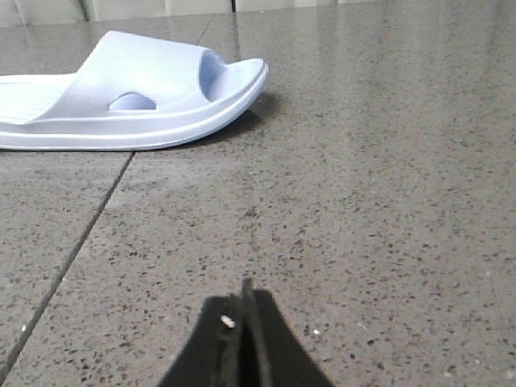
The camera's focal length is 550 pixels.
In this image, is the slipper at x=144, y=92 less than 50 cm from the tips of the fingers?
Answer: Yes
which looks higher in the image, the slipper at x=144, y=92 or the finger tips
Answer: The slipper at x=144, y=92
